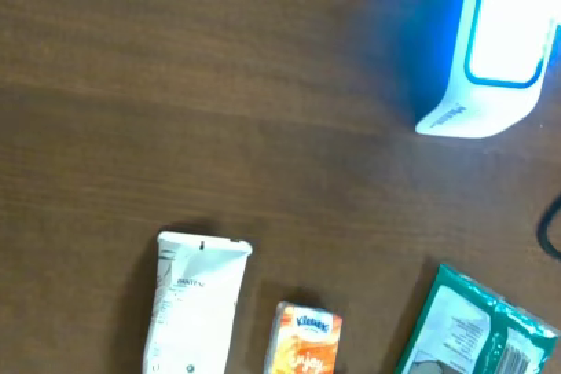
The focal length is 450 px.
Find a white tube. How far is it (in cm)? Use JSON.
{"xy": [200, 270], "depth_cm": 34.2}
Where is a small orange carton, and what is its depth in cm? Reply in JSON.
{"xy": [304, 344], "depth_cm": 35.6}
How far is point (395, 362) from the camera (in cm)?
40.1
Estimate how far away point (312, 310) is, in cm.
36.4
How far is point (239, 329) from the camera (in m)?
0.376
